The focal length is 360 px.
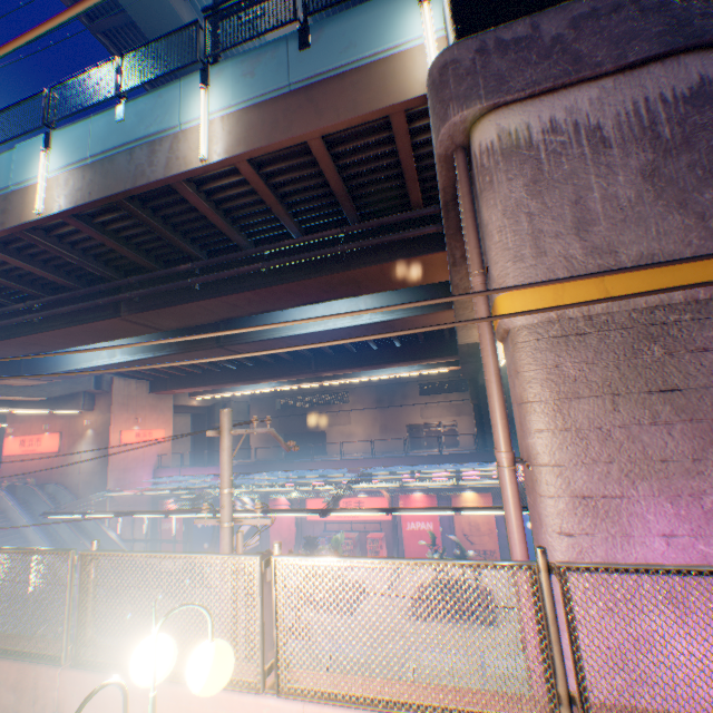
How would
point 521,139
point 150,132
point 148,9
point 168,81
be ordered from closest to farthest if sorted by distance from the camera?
point 521,139, point 150,132, point 148,9, point 168,81

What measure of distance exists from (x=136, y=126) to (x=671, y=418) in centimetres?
1190

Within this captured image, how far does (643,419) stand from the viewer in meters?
4.21

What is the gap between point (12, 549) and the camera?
4445 millimetres

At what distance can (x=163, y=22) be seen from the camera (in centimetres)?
1706

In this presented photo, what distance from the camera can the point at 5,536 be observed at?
22859mm

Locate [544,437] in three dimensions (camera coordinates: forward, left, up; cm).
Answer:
(452, -238, -102)

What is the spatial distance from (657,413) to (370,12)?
8.79m

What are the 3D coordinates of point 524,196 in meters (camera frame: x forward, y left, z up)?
(4.99, -2.35, 2.24)

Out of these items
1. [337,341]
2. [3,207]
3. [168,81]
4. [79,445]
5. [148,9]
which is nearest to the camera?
[337,341]

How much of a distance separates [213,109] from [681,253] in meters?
9.13

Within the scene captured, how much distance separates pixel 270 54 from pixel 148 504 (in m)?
34.3

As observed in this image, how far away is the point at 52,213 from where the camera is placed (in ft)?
29.9

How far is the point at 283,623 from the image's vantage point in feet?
11.1

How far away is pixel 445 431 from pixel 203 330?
36.6 m

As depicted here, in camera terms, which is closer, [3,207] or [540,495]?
[540,495]

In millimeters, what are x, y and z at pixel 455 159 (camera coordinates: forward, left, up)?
(5918, -1637, 3264)

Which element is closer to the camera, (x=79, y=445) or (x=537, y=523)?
(x=537, y=523)

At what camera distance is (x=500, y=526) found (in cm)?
2334

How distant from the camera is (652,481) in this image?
4.09m

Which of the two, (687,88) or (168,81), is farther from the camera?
(168,81)

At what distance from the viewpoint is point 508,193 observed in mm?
5078

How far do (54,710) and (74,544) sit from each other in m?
27.9
